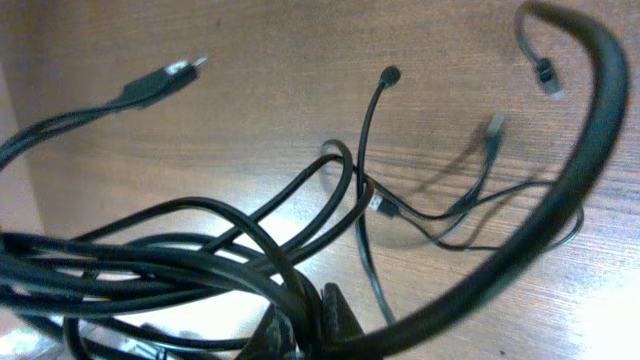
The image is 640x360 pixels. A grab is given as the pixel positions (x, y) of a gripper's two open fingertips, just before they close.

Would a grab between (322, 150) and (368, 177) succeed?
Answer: No

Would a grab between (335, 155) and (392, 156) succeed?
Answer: No

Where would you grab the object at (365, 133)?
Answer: [[352, 113], [389, 122]]

